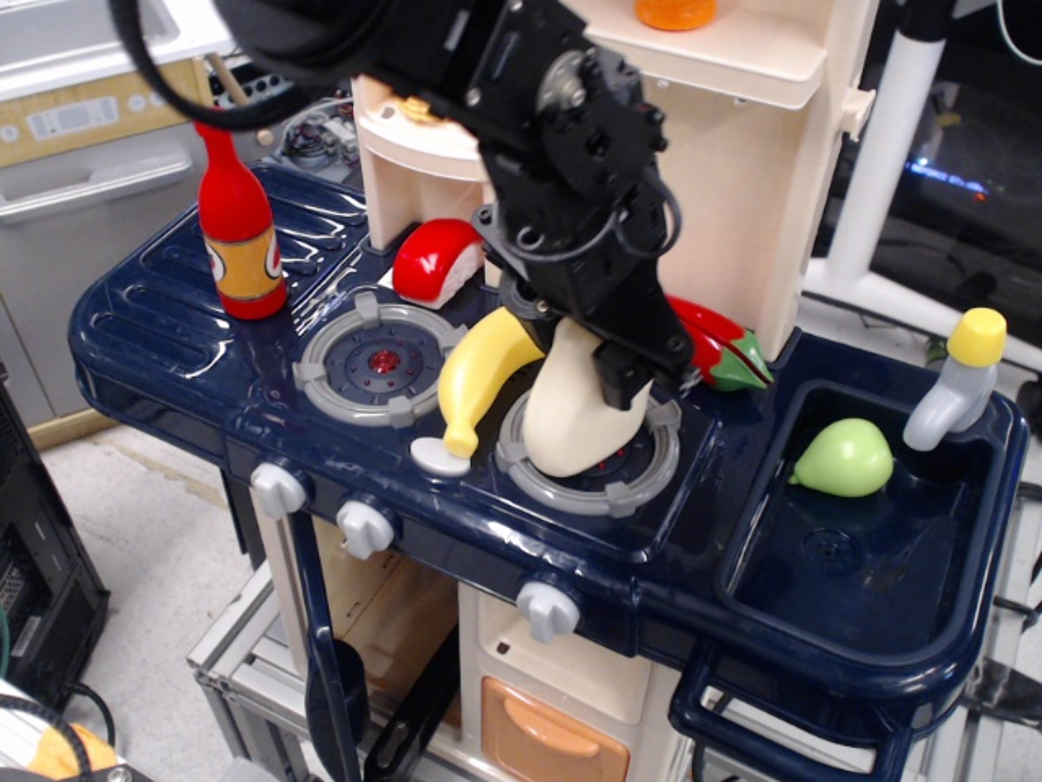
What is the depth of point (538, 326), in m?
0.390
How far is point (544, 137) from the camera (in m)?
0.248
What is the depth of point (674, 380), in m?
0.346
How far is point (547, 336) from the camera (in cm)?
40.1
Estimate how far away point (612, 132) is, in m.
0.270
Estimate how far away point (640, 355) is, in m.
0.351
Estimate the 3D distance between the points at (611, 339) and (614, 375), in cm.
1.3
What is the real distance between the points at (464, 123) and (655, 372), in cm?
11.7
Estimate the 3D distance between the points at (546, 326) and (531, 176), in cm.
12.4
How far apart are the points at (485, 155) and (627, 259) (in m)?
0.075
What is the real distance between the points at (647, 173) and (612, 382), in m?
0.084
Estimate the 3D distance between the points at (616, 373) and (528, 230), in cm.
7.1
